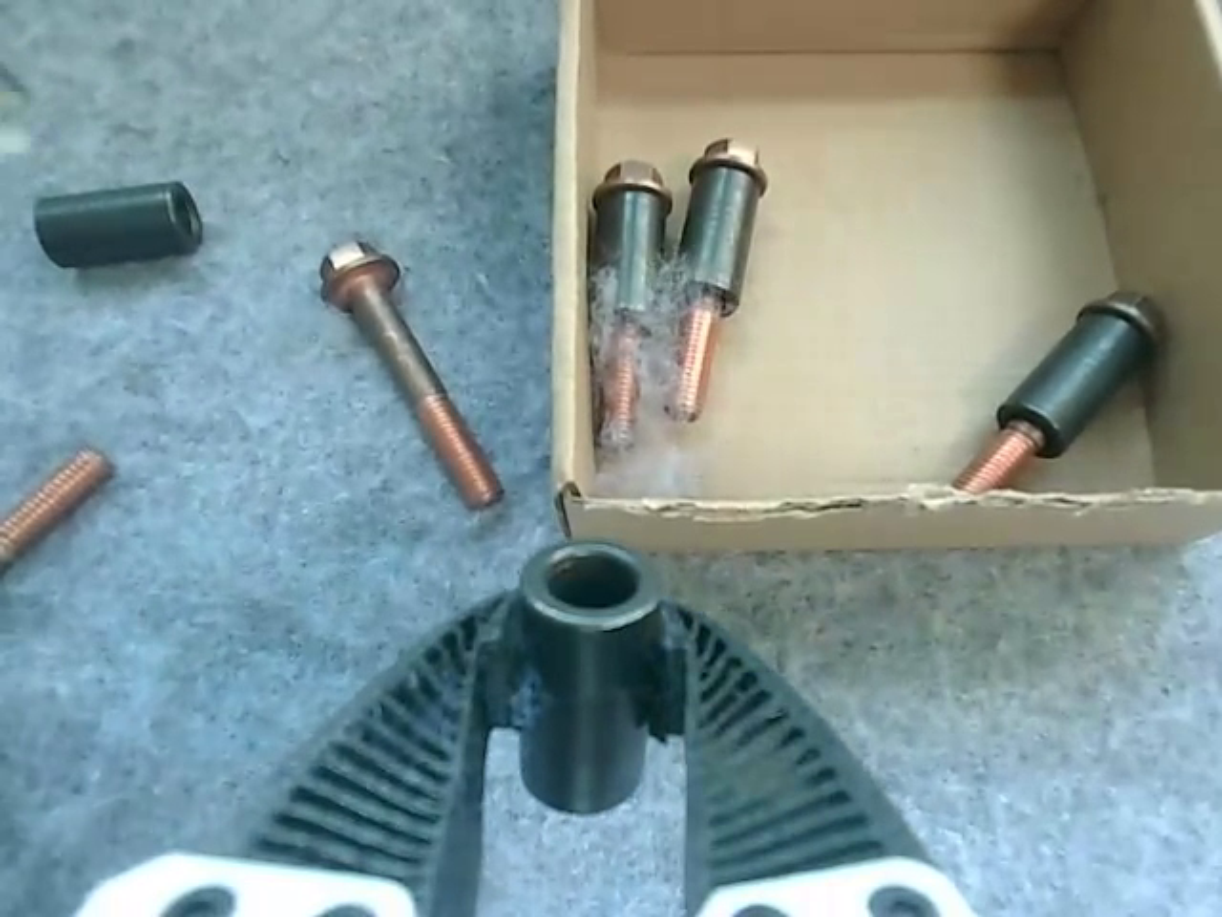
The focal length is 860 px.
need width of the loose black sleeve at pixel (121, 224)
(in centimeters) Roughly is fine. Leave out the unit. 2
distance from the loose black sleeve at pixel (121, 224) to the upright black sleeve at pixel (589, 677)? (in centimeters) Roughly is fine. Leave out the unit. 18
